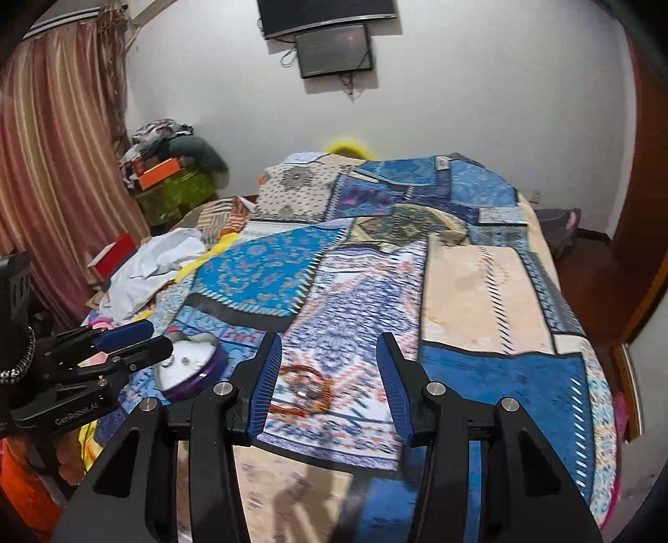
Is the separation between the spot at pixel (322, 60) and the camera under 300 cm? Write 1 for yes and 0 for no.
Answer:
1
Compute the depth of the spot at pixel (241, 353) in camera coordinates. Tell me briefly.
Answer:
The spot at pixel (241, 353) sits about 30.0 cm away.
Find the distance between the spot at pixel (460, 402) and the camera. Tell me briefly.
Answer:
Close to 6.8 cm.
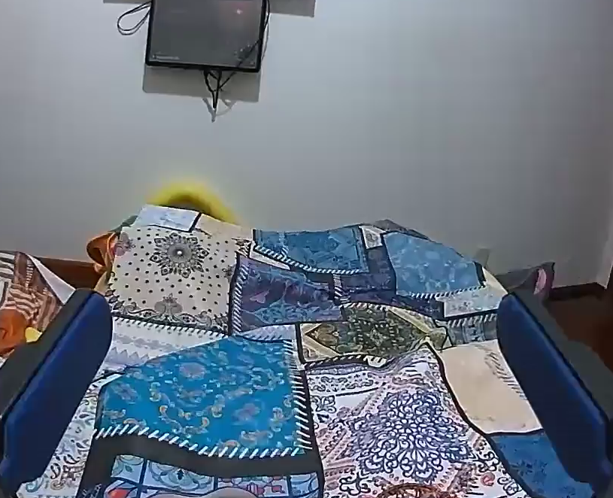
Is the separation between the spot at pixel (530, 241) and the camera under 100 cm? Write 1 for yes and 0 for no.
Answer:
0
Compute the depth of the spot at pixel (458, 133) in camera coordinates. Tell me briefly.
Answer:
The spot at pixel (458, 133) sits about 175.4 cm away.
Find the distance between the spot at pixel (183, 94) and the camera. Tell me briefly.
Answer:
Close to 152.3 cm.
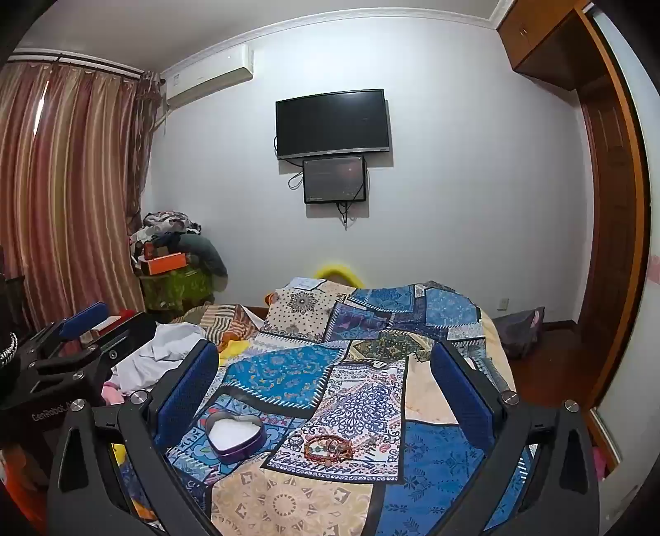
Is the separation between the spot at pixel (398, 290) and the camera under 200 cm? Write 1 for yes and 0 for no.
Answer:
1
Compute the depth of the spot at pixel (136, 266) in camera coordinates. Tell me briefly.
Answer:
The spot at pixel (136, 266) sits about 153.0 cm away.
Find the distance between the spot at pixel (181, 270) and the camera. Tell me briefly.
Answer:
Close to 160.0 cm.
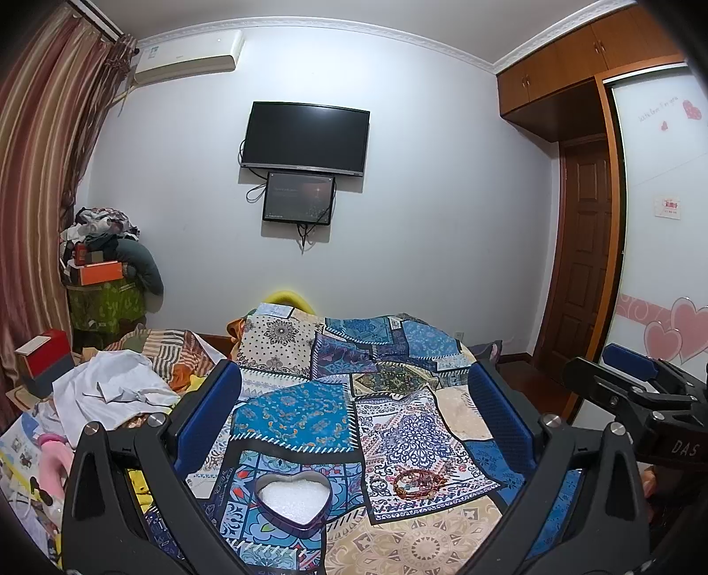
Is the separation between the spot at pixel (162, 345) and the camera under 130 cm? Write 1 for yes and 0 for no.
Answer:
1
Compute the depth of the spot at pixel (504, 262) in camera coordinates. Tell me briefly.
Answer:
The spot at pixel (504, 262) sits about 188.1 cm away.
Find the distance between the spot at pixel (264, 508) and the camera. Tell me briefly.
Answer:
Close to 22.9 cm.
